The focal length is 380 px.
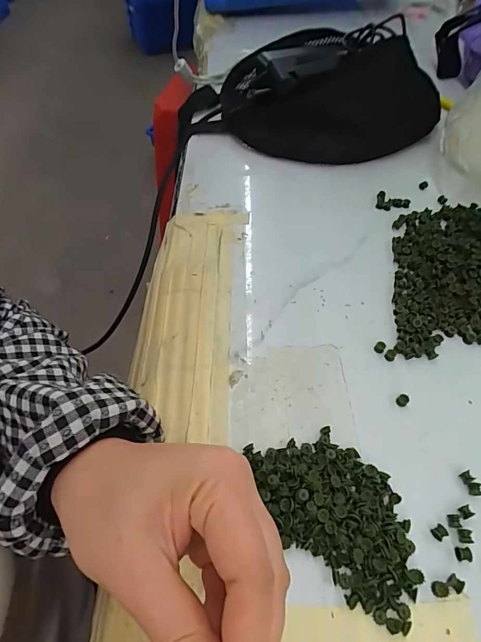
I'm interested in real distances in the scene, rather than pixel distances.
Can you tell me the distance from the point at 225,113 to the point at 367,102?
6.37 inches

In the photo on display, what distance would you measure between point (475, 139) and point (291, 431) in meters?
0.320

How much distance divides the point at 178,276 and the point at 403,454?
0.218 m

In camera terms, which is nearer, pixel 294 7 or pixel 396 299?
pixel 396 299

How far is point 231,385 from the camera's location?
28.0 centimetres

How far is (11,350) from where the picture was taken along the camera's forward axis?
0.832 feet

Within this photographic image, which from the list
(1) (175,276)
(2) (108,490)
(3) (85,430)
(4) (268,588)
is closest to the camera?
(4) (268,588)

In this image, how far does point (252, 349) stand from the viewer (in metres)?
0.297

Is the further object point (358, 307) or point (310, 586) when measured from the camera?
point (358, 307)

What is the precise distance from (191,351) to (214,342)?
0.020 metres

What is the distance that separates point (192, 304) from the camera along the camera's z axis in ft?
1.031

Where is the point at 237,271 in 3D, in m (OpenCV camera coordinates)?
(-0.003, -0.044, 0.341)

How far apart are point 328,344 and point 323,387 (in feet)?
0.123

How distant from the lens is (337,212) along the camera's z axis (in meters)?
0.390

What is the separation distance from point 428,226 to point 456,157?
75mm

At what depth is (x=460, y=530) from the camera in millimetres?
222

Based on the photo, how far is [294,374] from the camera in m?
0.284

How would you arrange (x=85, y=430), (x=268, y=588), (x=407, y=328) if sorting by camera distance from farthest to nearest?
(x=407, y=328)
(x=85, y=430)
(x=268, y=588)

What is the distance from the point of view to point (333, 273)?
13.35 inches

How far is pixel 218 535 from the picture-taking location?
137mm

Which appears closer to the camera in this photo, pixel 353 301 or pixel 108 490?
pixel 108 490

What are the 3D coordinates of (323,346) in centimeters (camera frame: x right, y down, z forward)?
(6.4, 2.0, 29.8)

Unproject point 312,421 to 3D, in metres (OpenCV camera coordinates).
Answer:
(0.050, 0.069, 0.263)
